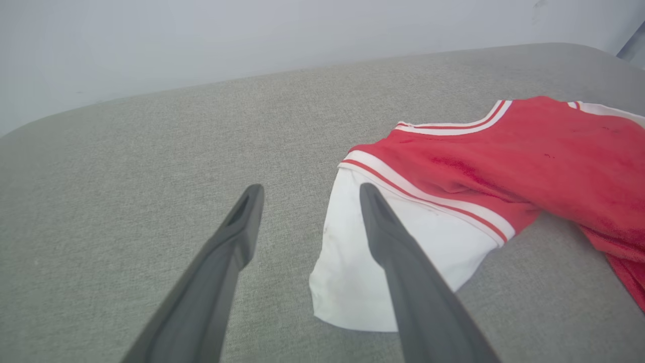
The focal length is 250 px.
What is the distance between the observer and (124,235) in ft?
0.634

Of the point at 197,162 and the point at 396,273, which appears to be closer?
the point at 396,273

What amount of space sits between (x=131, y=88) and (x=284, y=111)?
17.17 inches

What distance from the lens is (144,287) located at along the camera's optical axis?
16.8 centimetres

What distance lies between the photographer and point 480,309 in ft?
0.521

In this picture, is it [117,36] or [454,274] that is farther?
[117,36]

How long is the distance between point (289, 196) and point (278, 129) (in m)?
0.093

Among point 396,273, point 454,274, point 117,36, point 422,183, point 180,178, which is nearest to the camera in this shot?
point 396,273

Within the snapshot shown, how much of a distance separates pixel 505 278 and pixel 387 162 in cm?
11.8

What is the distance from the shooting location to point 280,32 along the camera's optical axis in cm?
50.6

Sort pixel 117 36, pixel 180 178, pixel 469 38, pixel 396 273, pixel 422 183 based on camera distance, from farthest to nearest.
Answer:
pixel 469 38 → pixel 117 36 → pixel 180 178 → pixel 422 183 → pixel 396 273

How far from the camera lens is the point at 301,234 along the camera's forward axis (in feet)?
0.625

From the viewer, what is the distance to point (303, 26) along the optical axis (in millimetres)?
508

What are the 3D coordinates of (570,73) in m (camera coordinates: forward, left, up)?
(0.360, -0.391, 0.157)

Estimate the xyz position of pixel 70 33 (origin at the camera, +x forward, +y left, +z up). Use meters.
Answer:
(0.416, 0.454, 0.257)

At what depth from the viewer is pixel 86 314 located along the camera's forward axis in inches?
6.21

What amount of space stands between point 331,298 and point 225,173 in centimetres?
14.6

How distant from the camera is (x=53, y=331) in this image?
5.94 inches

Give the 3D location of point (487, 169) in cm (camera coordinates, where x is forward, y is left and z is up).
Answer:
(17.6, -12.1, 0.4)

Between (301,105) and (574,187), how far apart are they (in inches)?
10.48

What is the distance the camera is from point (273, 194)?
21.4cm

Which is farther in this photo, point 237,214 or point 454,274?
point 454,274

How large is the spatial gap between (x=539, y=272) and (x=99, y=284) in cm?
32.1
